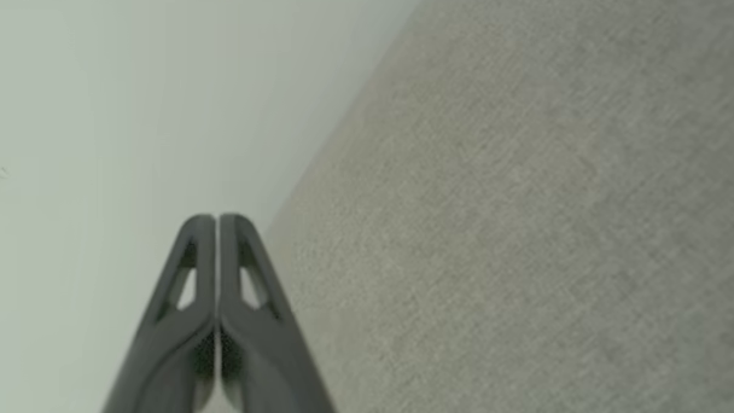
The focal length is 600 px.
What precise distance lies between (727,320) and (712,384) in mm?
16

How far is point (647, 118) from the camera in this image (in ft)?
0.677

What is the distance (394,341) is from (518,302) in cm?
6.4

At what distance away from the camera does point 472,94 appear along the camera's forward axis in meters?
0.286

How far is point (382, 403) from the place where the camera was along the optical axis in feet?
0.827

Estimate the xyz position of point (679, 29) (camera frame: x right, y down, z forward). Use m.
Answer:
(0.095, -0.055, 0.210)

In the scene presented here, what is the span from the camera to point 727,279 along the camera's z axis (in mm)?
172

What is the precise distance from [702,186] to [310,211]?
0.781ft

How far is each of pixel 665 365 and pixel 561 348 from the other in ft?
0.098

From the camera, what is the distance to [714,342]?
0.168 metres

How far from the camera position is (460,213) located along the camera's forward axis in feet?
0.850

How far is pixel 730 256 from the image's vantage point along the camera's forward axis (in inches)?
6.81

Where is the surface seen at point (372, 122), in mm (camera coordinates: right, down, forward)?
(2, -50, 365)

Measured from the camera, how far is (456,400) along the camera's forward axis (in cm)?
22.2

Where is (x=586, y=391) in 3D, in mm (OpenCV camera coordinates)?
(60, 53, 188)

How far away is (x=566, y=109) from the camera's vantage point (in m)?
0.235
